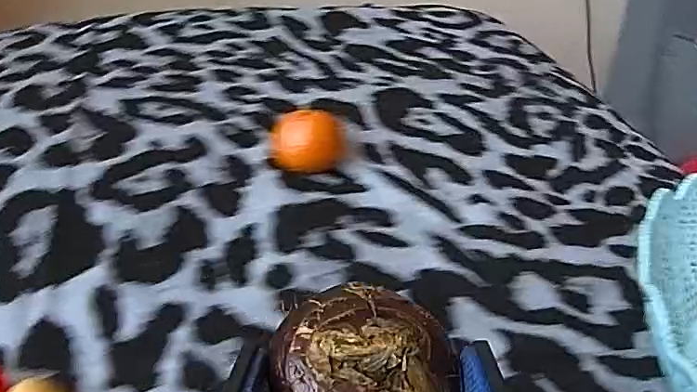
Q1. Scrolling through this picture from its upper end, which of the small orange seen at (x=309, y=140) or the dark brown round fruit seen at (x=363, y=385) do you come across first?
A1. The small orange

Q2. Printing this photo line by line beginning at the top, would the small orange seen at (x=309, y=140) start printing later than the dark brown round fruit seen at (x=363, y=385)?
A2. No

Q3. Starting at the camera, which would the arm touch after the shorter straight move, the small orange seen at (x=309, y=140) or the dark brown round fruit seen at (x=363, y=385)?
A3. The dark brown round fruit

Q4. If this photo were printed on thin paper and viewed from the back against a light, which side would the basket seen at (x=677, y=267) be on, right or left?
A4. Left

Q5. Relative to the small orange seen at (x=309, y=140), does the dark brown round fruit seen at (x=363, y=385) belong to the foreground or the background of the shot?
A5. The foreground

